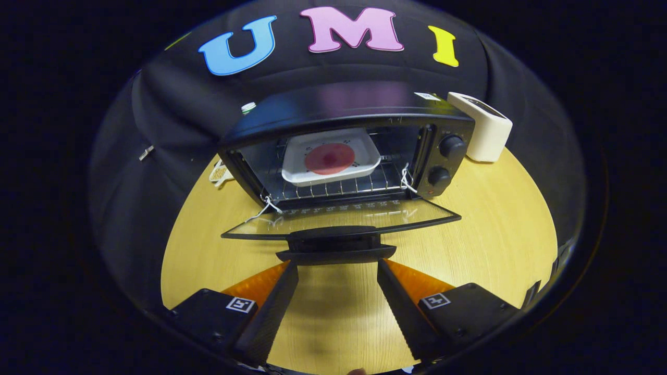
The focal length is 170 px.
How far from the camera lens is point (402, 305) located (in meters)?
0.070

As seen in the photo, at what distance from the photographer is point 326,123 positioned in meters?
0.137

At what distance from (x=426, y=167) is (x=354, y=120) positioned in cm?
11.4

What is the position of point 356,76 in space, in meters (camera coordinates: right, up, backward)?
(0.070, 0.512, -0.506)

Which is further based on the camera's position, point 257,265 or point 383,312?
point 257,265

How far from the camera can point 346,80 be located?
1.714 feet

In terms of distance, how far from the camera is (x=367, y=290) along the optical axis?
0.171 metres

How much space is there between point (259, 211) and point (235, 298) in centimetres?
22.9

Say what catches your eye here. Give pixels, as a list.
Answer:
- round wooden table (490, 229)
- white square dish (365, 167)
- black toaster oven (350, 111)

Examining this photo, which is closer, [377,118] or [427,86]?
[377,118]

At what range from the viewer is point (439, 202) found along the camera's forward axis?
0.836 ft

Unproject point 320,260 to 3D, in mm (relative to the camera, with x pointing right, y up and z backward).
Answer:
(-16, -73, -139)

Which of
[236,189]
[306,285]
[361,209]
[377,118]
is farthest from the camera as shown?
[236,189]

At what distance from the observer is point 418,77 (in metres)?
0.492

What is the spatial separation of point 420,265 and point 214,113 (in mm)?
919

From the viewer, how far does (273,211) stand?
0.886 feet

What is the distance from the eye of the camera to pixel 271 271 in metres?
0.113

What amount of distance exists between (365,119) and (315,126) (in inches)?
1.77
